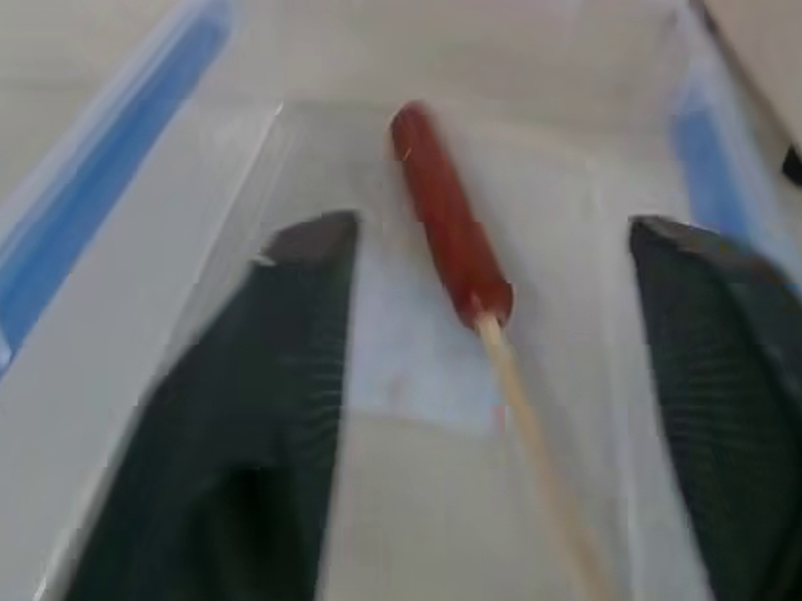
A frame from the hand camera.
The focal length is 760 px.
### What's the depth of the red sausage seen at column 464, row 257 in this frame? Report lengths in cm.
approx. 20 cm

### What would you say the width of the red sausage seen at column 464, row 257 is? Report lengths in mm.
approx. 15 mm

